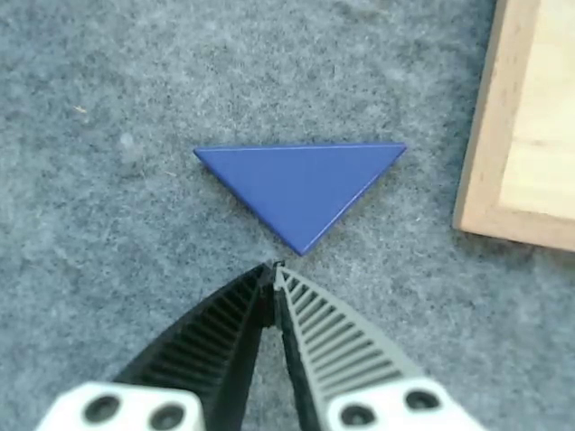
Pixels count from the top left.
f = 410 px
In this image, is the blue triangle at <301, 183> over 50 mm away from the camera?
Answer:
Yes
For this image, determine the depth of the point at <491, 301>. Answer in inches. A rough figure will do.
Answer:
Approximately 5 in
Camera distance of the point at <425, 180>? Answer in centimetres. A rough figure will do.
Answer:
Approximately 13 cm
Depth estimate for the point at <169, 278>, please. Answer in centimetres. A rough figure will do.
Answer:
Approximately 13 cm
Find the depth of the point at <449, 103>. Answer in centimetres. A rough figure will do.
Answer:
Approximately 13 cm
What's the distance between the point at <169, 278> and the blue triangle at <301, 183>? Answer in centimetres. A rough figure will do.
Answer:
Approximately 5 cm
